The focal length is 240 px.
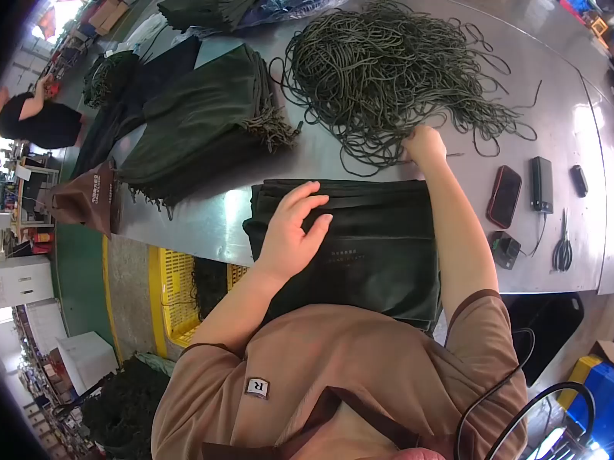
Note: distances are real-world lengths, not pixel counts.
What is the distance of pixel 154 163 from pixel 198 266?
0.891 metres

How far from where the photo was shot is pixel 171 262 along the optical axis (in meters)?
1.015

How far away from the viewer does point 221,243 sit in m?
0.554

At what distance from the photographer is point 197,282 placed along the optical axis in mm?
1203

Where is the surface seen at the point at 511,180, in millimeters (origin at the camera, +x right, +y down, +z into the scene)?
(502, -124, 410)

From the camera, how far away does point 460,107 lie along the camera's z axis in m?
0.433

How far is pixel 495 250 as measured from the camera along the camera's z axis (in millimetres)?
409

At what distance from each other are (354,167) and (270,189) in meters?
0.198

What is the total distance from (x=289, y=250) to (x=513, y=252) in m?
0.507

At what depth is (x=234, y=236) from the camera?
0.556 metres

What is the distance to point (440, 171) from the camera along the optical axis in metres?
0.340

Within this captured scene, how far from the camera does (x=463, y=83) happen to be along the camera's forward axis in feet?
1.381

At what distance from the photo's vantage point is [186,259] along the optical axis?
3.724 feet

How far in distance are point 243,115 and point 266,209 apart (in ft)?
0.576

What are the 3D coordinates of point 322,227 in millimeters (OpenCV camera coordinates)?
(22, -4, 338)

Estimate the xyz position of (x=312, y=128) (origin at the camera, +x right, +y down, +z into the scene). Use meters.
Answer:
(0.010, -0.234, 0.509)

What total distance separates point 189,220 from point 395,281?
52.2cm

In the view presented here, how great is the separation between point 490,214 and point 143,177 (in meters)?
0.795
